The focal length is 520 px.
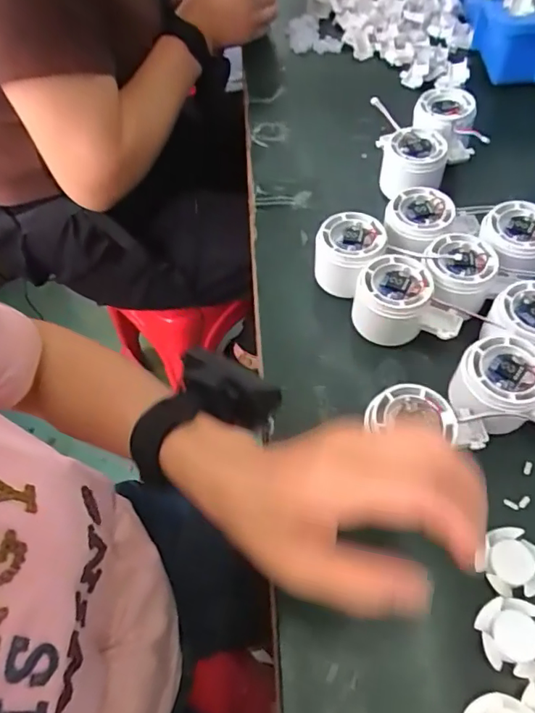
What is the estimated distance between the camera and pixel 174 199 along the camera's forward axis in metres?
0.669

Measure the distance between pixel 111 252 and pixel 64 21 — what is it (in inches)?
12.13

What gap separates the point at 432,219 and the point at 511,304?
0.328 ft

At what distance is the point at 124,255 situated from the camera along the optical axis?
708mm

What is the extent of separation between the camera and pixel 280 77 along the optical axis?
24.69 inches

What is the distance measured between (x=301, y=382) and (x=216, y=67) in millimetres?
427

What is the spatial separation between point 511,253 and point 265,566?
0.321 metres

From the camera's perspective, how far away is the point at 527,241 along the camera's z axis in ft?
1.369

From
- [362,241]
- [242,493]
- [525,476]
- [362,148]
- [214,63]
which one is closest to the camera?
[242,493]

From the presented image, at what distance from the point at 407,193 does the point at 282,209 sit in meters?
0.129

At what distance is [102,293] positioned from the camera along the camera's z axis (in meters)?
0.783

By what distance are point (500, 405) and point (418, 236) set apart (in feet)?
0.530

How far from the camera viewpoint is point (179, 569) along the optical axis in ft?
1.666

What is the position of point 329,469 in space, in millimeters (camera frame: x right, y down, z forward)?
(29, 52, 239)

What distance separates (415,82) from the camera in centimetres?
61.7

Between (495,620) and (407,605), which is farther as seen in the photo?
(495,620)

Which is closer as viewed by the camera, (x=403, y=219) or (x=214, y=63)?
(x=403, y=219)

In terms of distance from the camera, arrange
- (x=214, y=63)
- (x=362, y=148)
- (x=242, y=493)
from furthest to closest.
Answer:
(x=214, y=63) > (x=362, y=148) > (x=242, y=493)

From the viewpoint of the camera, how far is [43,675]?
218 millimetres

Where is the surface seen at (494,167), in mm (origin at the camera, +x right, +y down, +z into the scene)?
(271, -225, 615)

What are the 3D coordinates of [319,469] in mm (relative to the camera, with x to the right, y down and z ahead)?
(24, 53, 242)

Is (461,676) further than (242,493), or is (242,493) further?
(461,676)

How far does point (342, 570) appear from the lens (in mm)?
233
